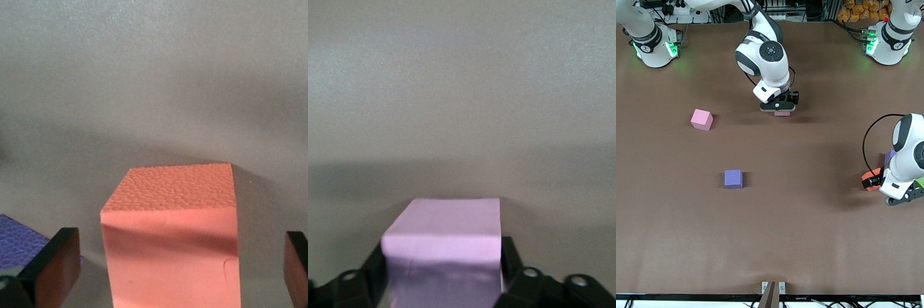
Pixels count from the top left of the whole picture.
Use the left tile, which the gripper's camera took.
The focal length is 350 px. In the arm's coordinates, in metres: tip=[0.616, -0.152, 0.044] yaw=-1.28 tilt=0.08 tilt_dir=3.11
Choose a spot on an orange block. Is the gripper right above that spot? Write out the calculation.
Orange block: pixel (170, 253)
Where the gripper would land: (182, 248)
Error right in the picture ≈ -0.003 m
Error up in the picture ≈ 0.007 m
Picture right, in the arm's axes = (cos(yaw), sin(yaw)) = (cos(-1.28), sin(-1.28)) = (0.287, -0.958)
Picture up, in the arm's axes = (-sin(yaw), cos(yaw)) = (0.958, 0.287)
Move = error right * picture right + error up * picture up = -0.003 * (0.287, -0.958) + 0.007 * (0.958, 0.287) = (0.006, 0.005) m
New position = tip + move = (0.616, -0.152) + (0.006, 0.005) = (0.622, -0.147) m
Distance to move = sqrt(0.006^2 + 0.005^2) = 0.008 m
Lined up (within 0.02 m)? 0.008 < 0.02, so yes
